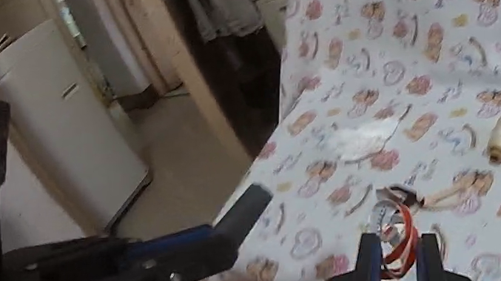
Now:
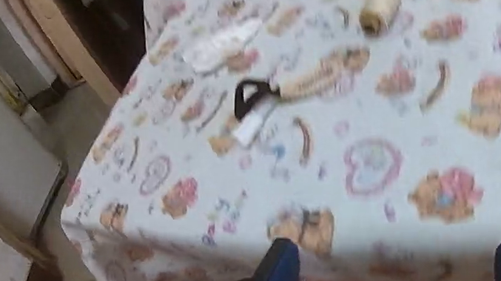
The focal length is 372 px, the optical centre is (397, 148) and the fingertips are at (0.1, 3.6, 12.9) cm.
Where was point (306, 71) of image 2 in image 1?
[443, 187]
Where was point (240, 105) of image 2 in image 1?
[386, 202]
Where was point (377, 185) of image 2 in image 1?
out of view
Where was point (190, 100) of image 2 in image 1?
[335, 184]
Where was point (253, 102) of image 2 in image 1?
[400, 205]
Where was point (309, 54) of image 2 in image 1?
[443, 168]
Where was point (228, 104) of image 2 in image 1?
[372, 196]
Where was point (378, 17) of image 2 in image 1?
out of view
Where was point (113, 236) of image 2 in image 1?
[249, 279]
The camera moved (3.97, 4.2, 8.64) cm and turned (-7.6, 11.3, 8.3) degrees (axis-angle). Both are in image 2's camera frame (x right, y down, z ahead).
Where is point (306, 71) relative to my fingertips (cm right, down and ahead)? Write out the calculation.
Match in image 1: (443, 187)
Lens distortion: small
Corrected for the turn = (443, 187) rotated by (7.6, -11.3, -8.3) degrees = (371, 136)
Shift in x = 371 - 306 = 65 px
Pixels from centre = 371 - 397 = -26 px
Depth = (focal length · move right - pixels from centre · move ahead) / shift = (372 · 3.97 - (-26) · 8.64) / 65 = (1476.84 - (-224.64)) / 65 = 1701.48 / 65 = 26.2 cm
Right of the camera ≈ -6.7 cm
Down from the camera ≈ -5.6 cm
Offset = (right, down, depth) - fingertips = (-6.7, -5.6, 26.2) - (0.1, 3.6, 12.9) = (-6.8, -9.2, 13.3) cm
Between the fingers? no
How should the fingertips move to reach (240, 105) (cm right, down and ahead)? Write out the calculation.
Match in image 1: (386, 202)
Lens distortion: too large to triangulate
Depth ≈ 23.6 cm
Right of the camera ≈ -10.7 cm
Down from the camera ≈ -2.9 cm
Offset = (right, down, depth) - fingertips = (-10.7, -2.9, 23.6) - (0.1, 3.6, 12.9) = (-10.8, -6.5, 10.7) cm
Between the fingers? no
